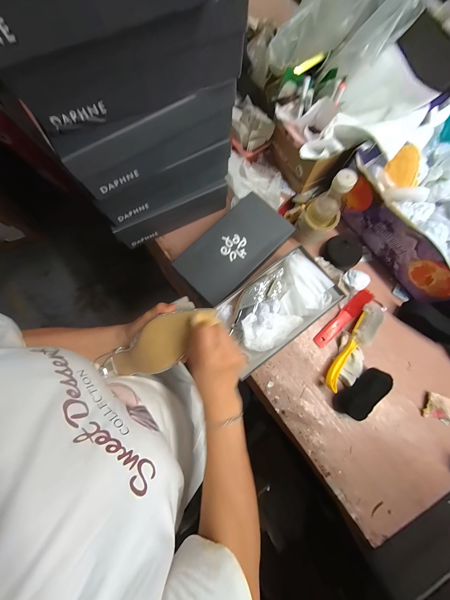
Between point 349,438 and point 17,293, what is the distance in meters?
1.817

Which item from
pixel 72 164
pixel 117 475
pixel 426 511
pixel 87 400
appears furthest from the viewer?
pixel 426 511

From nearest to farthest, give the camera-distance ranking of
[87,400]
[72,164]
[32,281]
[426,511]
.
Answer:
[87,400]
[72,164]
[426,511]
[32,281]

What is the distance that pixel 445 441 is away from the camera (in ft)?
1.547

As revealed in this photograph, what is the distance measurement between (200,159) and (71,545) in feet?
1.785

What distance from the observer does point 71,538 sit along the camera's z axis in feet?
0.471

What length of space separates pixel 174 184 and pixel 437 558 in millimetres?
865

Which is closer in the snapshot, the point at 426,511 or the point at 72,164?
the point at 72,164

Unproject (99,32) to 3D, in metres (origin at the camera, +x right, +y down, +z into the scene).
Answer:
(-0.127, -0.271, 0.209)

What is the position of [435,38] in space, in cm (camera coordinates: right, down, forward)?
(45.0, -55.8, 44.0)

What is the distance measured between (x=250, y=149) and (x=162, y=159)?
0.303m

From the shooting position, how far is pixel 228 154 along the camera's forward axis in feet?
1.488

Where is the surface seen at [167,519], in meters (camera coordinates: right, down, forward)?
(-0.055, 0.208, 0.196)

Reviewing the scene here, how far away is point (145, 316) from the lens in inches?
12.91

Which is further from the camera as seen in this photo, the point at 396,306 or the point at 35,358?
the point at 396,306

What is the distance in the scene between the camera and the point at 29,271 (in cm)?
128.5

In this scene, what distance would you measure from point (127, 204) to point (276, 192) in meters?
0.384

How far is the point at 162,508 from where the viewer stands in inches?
7.77

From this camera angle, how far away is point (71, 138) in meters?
0.298

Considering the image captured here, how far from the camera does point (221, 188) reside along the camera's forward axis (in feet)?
1.670

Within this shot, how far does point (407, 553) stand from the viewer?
390 mm

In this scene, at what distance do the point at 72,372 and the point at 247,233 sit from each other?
0.452m

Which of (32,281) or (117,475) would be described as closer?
(117,475)
